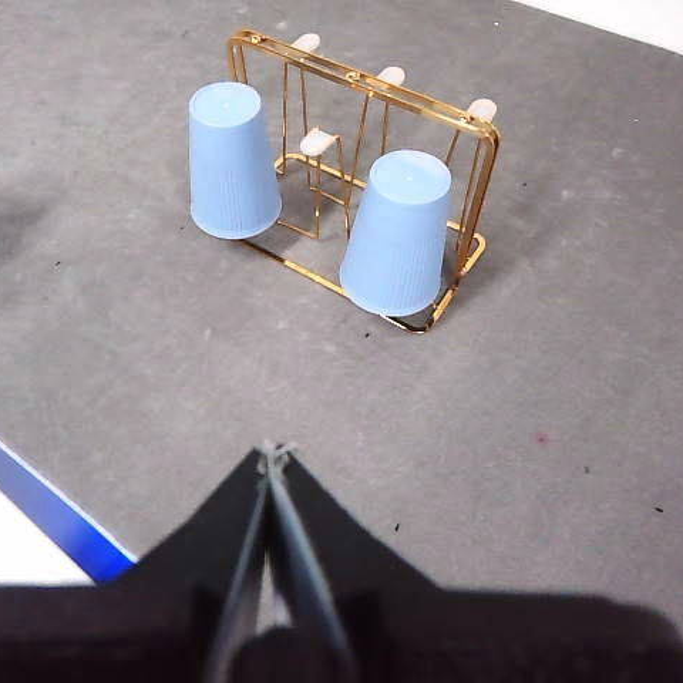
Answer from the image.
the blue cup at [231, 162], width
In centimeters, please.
6.4 centimeters
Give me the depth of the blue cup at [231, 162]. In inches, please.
18.8 inches
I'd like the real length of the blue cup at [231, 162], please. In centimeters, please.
11.9 centimeters
